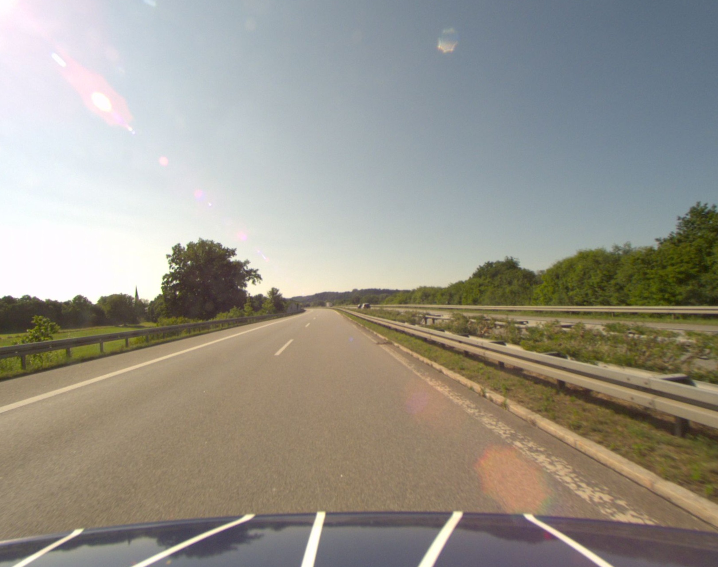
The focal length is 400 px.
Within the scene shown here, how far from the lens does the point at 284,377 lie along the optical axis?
926 centimetres

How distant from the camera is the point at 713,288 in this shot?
2137 centimetres

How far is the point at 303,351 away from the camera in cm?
1440

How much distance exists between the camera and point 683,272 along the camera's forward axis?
22.3 metres

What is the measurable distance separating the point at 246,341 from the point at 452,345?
1185 centimetres

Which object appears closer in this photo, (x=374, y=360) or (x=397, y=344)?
(x=374, y=360)

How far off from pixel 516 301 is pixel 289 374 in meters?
37.4

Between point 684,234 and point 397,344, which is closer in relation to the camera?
point 397,344

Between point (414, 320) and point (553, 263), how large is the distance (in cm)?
2180

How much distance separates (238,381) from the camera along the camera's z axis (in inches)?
348

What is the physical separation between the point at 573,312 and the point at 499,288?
711 inches

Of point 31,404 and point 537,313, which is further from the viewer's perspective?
point 537,313

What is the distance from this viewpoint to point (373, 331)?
2236cm

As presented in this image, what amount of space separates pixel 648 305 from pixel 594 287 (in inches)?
239

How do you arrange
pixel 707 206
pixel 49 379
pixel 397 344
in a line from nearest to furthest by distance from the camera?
pixel 49 379 < pixel 397 344 < pixel 707 206

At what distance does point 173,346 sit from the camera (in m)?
17.2

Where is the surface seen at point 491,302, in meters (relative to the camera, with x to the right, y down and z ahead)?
(14.59, 2.30, 47.23)

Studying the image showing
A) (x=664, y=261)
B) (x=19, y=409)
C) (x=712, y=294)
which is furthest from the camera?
(x=664, y=261)

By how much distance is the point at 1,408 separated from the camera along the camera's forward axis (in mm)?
6502

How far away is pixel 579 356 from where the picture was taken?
642 centimetres

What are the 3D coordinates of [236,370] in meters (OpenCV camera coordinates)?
(-3.34, 2.33, 10.42)

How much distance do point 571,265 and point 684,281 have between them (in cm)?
1064

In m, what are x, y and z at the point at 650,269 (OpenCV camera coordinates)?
(16.68, -0.72, 25.39)
